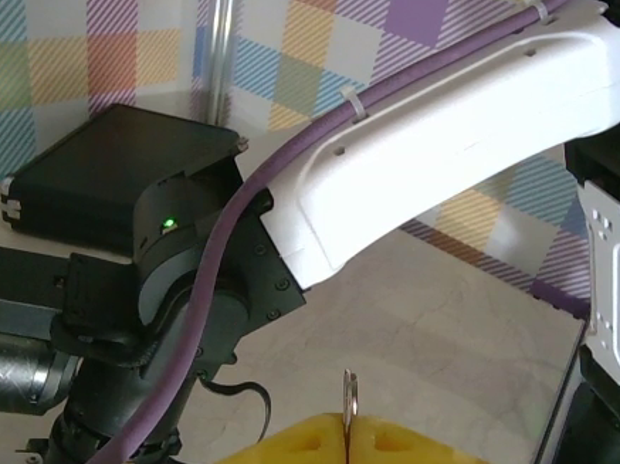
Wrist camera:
- Depth reading at the spot at (78, 53) in centimeters? Tell me briefly.
- Depth: 79.3 cm.
- Which one is farther, camera-wise: the spot at (203, 412) or the spot at (580, 23)? Tell me briefly.
- Looks like the spot at (203, 412).
- the spot at (424, 229) vs the spot at (362, 454), which is further away
Tell me briefly.
- The spot at (424, 229) is further.
- I want to know how far the spot at (542, 351) is from the camera. Give it in centimeters. Tell me briefly.
- Roughly 65.4 cm.
